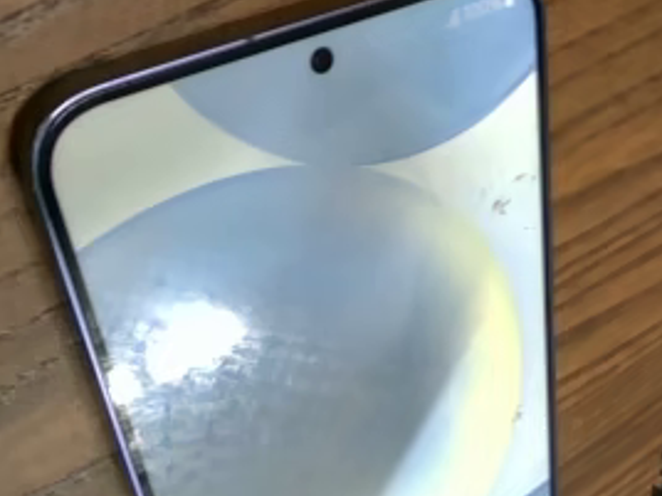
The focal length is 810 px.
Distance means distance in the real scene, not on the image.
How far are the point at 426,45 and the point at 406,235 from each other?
0.090 ft

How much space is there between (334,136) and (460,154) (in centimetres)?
2.2

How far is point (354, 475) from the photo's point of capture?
0.13 m

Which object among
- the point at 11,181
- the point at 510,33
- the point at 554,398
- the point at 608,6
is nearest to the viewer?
the point at 11,181

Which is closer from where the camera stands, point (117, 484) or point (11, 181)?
point (11, 181)

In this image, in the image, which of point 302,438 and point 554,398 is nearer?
point 302,438

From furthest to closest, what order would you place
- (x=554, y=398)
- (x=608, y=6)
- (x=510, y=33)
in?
(x=554, y=398) > (x=608, y=6) > (x=510, y=33)

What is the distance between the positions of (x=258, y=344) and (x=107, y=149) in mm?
36

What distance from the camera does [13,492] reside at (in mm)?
108

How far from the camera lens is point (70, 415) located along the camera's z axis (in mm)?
108

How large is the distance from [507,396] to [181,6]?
0.291 ft

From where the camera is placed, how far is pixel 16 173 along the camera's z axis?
0.301 feet

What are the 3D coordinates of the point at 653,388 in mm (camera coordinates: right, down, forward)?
(73, 32, 188)

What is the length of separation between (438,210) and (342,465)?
4.3 cm

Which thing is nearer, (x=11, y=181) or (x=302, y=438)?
(x=11, y=181)

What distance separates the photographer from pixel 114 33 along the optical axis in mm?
92

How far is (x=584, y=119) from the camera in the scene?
142 millimetres

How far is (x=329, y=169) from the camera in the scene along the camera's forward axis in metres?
0.11

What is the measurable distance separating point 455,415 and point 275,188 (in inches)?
2.28

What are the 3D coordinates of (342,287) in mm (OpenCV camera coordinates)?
(1, 5, 114)

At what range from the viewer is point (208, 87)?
0.09 m

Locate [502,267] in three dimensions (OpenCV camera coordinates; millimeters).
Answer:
(27, 3, 131)

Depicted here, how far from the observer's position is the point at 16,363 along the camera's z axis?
0.331 ft
